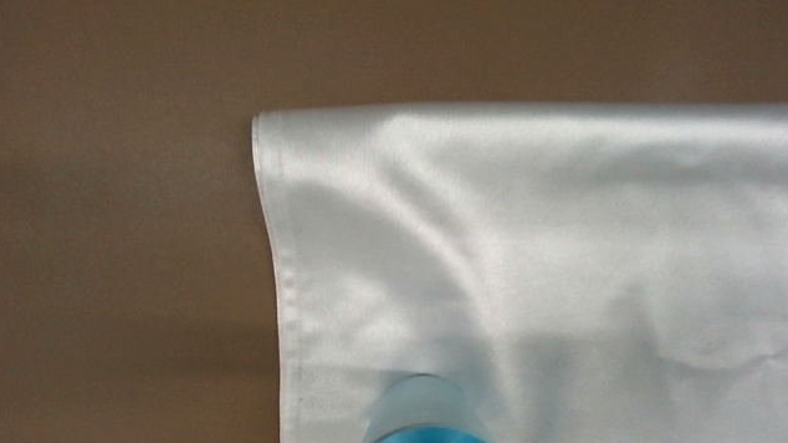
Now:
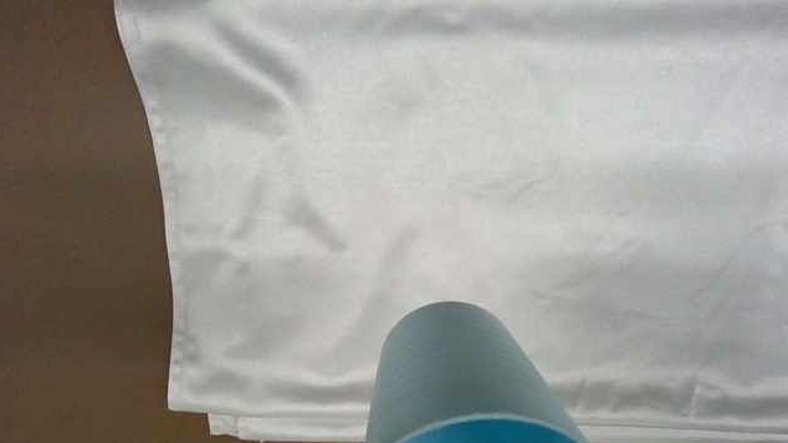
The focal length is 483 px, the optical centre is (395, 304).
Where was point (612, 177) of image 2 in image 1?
out of view
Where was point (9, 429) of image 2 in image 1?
out of view
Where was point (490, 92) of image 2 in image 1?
[723, 249]
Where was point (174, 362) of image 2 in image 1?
out of view
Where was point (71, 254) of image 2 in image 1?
[161, 426]
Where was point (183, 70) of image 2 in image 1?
[332, 217]
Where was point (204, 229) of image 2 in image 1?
[336, 403]
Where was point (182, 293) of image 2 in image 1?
out of view
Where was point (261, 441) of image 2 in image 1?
out of view
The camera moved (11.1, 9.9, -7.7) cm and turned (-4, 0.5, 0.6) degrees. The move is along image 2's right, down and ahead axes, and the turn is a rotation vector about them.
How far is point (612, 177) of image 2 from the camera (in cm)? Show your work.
In image 1: out of view, so can't triangulate
Estimated depth ~ 35.5 cm
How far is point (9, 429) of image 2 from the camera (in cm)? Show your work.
In image 1: out of view, so can't triangulate
Estimated depth ~ 43.7 cm
